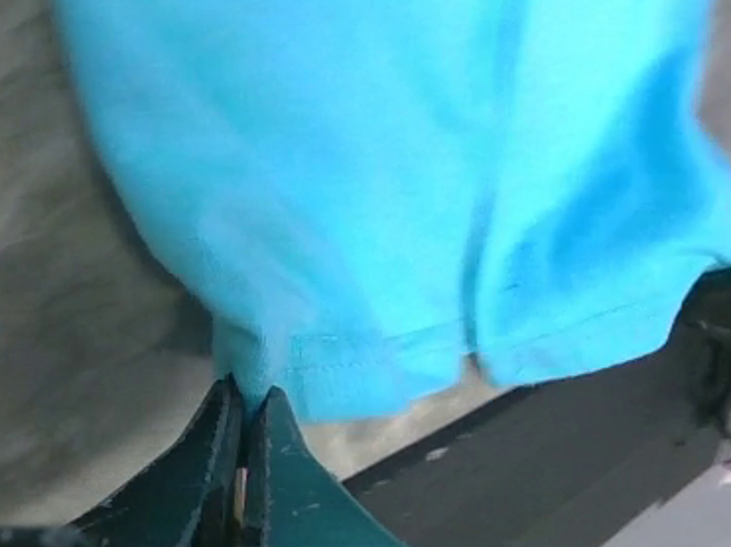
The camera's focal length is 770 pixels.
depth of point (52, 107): 12.9 cm
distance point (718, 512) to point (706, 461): 8.9 cm
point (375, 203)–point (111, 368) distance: 7.2 cm
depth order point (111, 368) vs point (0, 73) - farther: point (111, 368)
